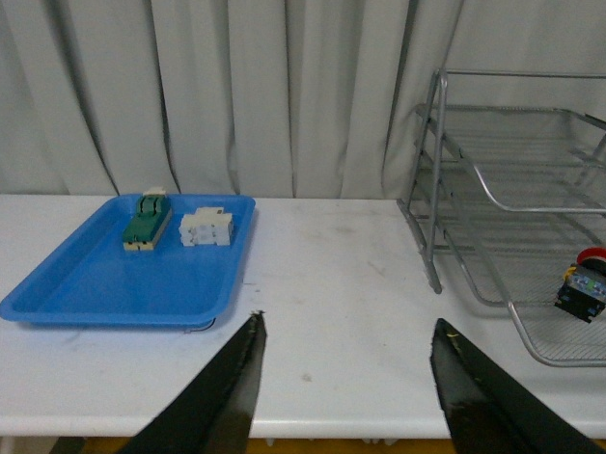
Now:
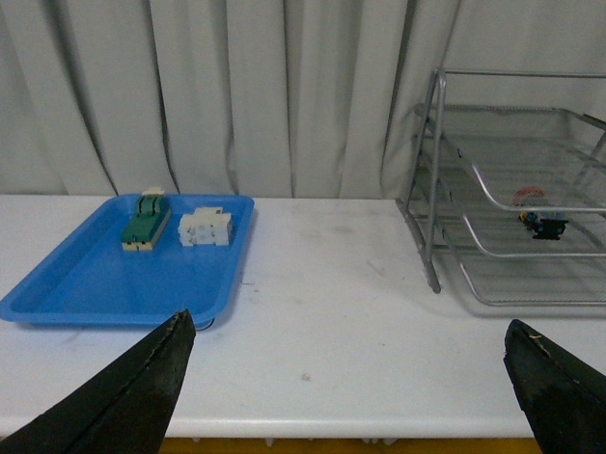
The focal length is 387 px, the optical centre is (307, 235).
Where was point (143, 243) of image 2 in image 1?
[144, 243]
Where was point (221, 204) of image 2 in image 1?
[222, 204]
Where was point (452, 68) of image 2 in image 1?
[453, 69]
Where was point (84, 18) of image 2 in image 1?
[86, 18]
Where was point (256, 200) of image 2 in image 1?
[257, 200]
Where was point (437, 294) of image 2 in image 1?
[438, 294]
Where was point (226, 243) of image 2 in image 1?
[227, 243]
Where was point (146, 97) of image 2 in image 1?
[147, 97]
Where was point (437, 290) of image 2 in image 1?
[438, 291]
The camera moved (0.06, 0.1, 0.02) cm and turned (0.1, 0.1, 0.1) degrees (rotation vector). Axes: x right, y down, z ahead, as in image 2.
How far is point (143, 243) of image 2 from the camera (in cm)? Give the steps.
In image 1: (144, 243)
Lens distortion: small
With the camera's turn undone = (144, 243) rotated by (-0.1, -0.1, -0.1) degrees = (143, 244)
Disparity in y = 244 - 243 = 1 px, too small to triangulate
Depth ≈ 59.2 cm
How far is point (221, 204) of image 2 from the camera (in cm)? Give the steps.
In image 1: (222, 204)
Lens distortion: small
With the camera's turn undone = (222, 204) rotated by (-0.1, -0.1, -0.1) degrees = (221, 205)
Disparity in y = 205 - 204 = 1 px, too small to triangulate
Depth ≈ 70.2 cm
